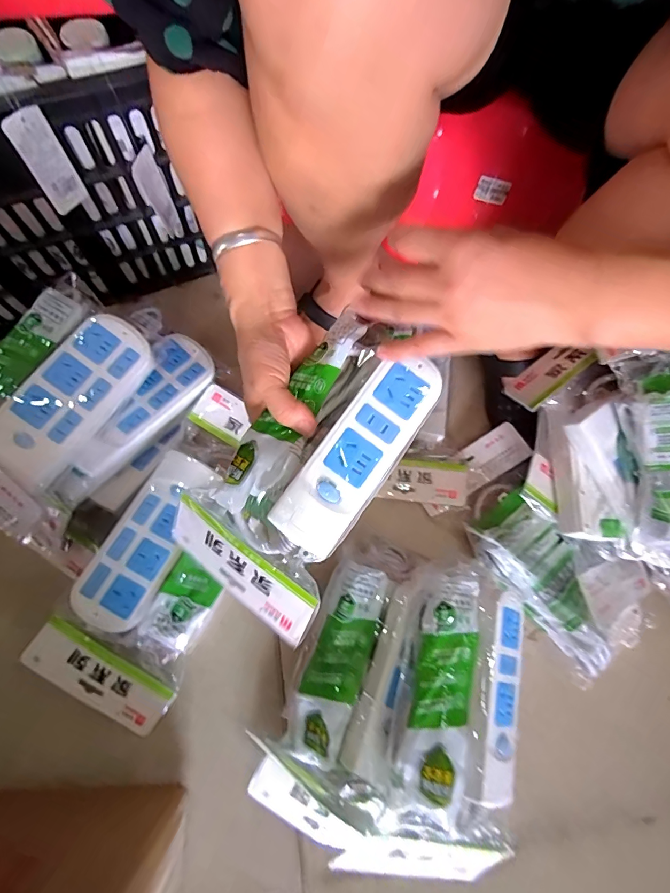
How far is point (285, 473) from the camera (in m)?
0.306
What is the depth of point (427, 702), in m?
0.320
